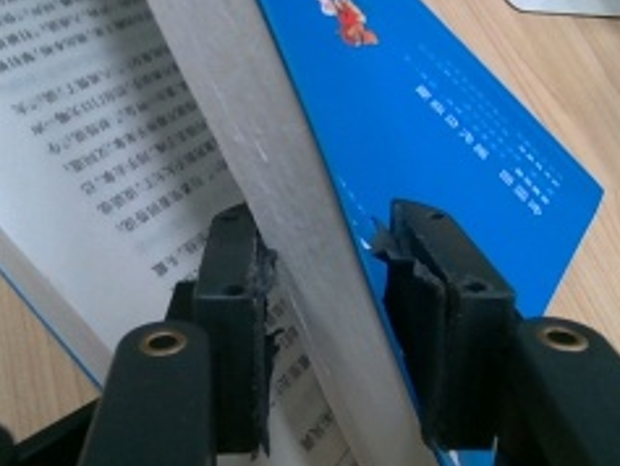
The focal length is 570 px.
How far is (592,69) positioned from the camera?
0.31 m

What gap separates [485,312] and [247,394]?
0.03 metres

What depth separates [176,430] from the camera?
0.06m

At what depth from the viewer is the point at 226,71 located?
8.5 cm

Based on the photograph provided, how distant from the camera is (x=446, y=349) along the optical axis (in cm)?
7.8

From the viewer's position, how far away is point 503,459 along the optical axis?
7.6 cm

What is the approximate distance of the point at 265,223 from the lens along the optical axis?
0.09 metres

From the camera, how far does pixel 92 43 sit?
0.16 m

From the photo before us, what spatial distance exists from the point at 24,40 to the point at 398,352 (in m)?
0.13

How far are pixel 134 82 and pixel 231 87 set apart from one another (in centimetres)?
9.0

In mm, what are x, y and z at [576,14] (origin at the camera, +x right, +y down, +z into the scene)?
(154, -126, 330)

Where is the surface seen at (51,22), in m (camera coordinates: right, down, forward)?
(-0.075, -0.061, 0.157)

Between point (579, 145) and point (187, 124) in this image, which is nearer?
point (187, 124)

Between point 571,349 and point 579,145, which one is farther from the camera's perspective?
point 579,145

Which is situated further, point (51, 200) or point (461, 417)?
point (51, 200)

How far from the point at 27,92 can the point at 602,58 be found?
0.30m

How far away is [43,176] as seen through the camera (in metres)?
0.14
